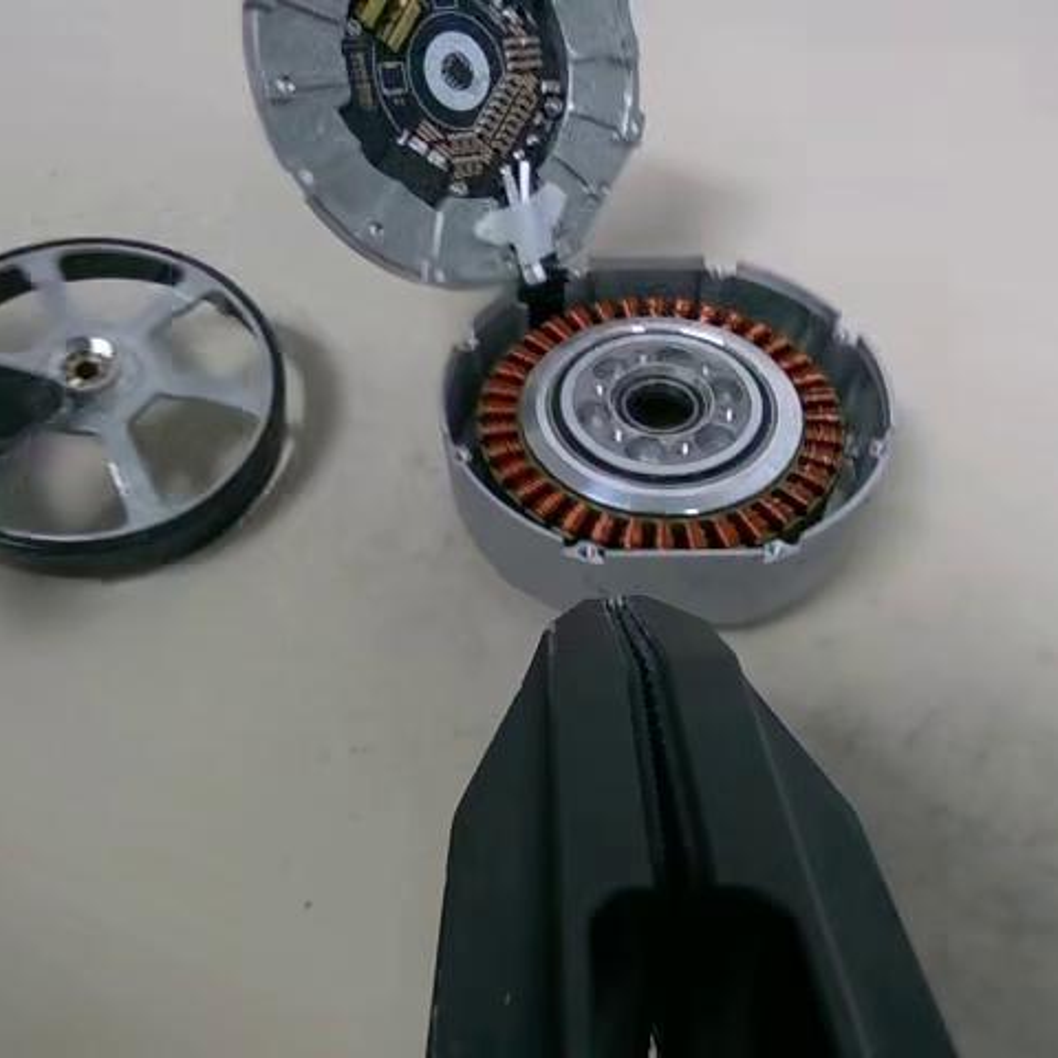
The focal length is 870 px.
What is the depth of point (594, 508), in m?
0.169
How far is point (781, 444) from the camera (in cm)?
17.4
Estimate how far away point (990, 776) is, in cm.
15.4
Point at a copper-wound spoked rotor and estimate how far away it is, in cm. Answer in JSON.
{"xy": [649, 424], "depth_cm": 17.9}
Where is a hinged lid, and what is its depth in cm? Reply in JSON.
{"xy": [459, 133], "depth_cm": 18.8}
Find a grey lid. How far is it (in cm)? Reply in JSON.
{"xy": [448, 243], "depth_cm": 18.8}
